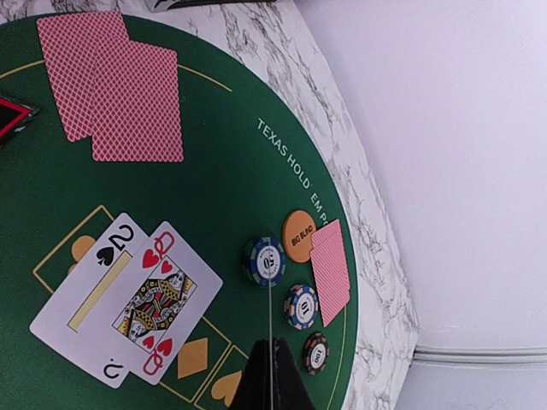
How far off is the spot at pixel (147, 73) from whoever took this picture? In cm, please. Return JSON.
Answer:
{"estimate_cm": 17.8}
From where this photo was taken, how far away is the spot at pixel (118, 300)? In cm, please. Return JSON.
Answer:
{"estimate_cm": 14.7}
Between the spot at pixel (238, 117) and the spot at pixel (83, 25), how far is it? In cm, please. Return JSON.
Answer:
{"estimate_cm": 14.3}
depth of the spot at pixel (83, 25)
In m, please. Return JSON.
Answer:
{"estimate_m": 0.142}
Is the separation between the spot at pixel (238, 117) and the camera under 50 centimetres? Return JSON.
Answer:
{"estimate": true}
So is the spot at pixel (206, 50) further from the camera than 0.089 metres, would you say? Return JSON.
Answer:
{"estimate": true}
